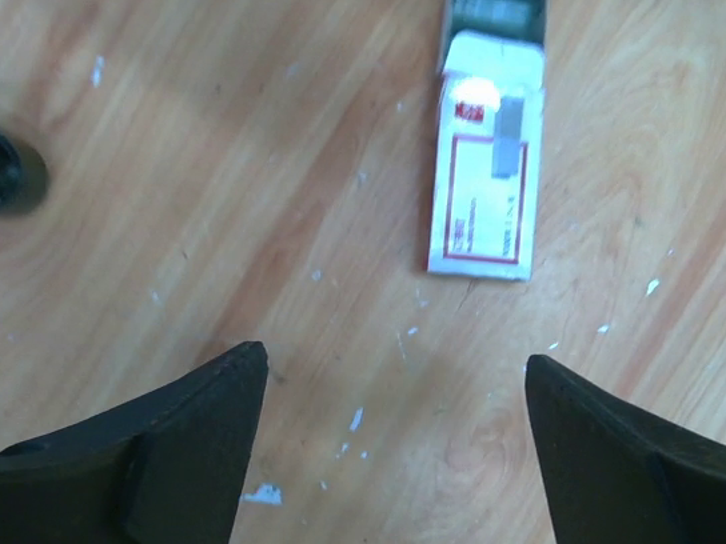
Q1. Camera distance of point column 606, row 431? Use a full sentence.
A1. Point column 606, row 431 sits 86 millimeters from the camera.

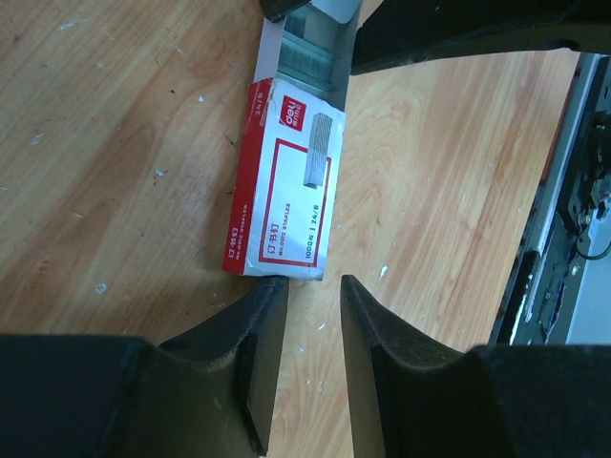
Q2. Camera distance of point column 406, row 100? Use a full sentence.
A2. Point column 406, row 100 sits 196 millimeters from the camera.

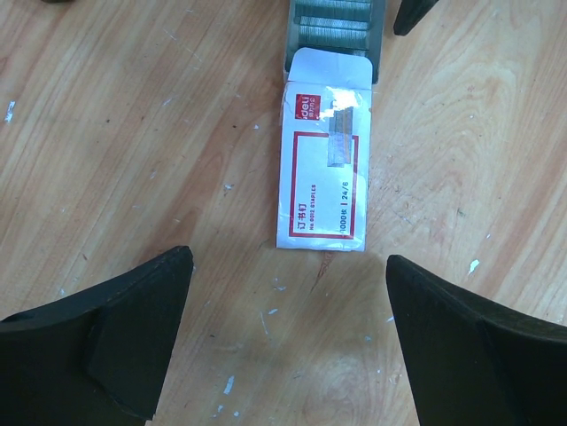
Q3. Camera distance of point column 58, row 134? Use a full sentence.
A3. Point column 58, row 134 sits 149 millimeters from the camera.

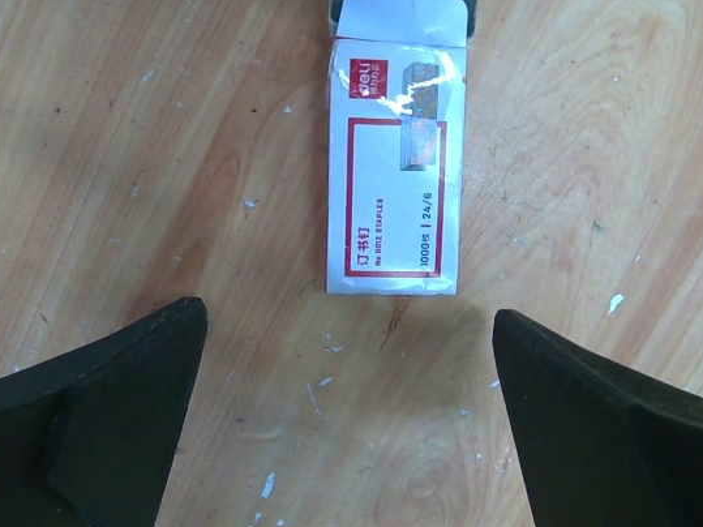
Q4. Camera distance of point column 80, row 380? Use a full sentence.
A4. Point column 80, row 380 sits 87 millimeters from the camera.

